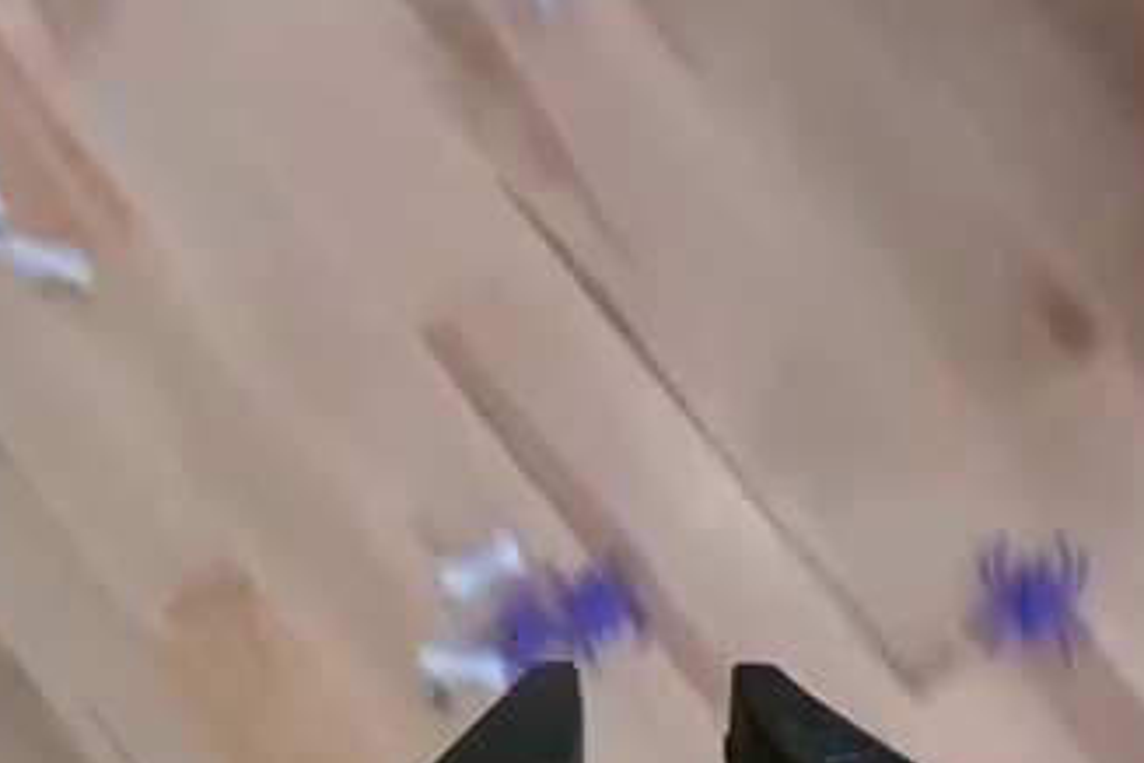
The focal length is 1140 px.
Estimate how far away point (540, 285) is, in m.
0.295
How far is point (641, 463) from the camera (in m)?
0.296
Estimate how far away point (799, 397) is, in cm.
28.1
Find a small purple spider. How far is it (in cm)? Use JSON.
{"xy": [1030, 582], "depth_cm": 27.2}
